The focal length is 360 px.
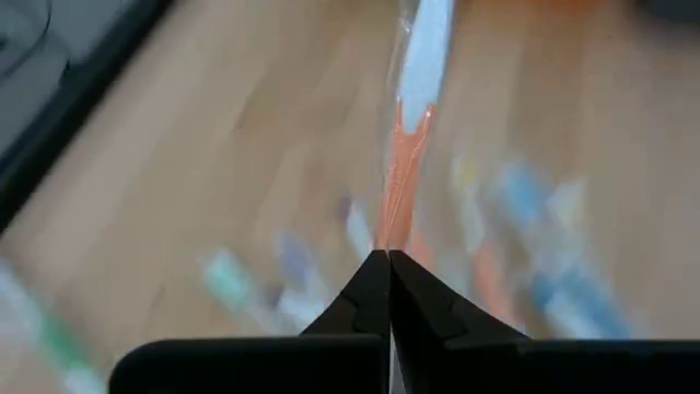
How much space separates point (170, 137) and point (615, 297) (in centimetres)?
30.4

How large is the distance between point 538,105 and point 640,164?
7.4 cm

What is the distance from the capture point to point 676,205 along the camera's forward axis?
0.22 m

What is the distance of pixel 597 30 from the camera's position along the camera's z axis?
27.6cm

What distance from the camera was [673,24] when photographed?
265mm

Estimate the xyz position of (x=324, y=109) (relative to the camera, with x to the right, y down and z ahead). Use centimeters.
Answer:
(-2.1, -6.6, 25.9)

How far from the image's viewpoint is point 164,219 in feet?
0.76

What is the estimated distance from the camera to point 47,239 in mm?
230

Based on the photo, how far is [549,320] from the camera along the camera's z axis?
0.635 ft

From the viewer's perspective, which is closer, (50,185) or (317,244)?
(317,244)

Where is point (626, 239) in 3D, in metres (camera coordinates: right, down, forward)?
(0.163, 0.023, 0.209)

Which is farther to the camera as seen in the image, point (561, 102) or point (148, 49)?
point (148, 49)

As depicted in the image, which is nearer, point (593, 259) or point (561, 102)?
point (593, 259)

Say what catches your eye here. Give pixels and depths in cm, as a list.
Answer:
- orange-and-white toothbrush (410, 120): 25.1 cm

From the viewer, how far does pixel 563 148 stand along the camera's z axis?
0.774 ft

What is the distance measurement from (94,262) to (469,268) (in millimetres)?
233

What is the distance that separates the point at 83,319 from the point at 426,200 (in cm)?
21.9

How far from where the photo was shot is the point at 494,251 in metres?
0.21
